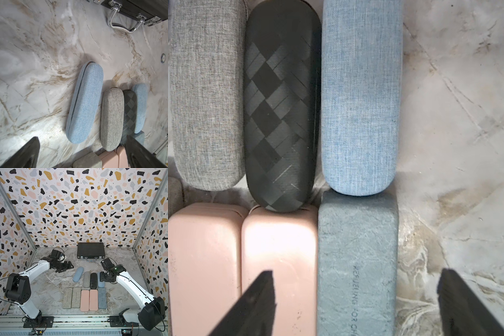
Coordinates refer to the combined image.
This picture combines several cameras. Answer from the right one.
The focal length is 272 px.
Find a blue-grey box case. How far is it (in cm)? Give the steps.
Pixel: (356, 287)
Edge pixels: (317, 281), (395, 282)
Apparent span = sqrt((395 - 317)^2 + (282 - 281)^2) = 78 px
Physical span: about 6.4 cm
Depth = focal length * physical span / apparent span = 272 * 6.4 / 78 = 22.3 cm
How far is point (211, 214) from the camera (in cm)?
23.8
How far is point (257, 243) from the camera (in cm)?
22.9
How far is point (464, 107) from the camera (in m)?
0.23
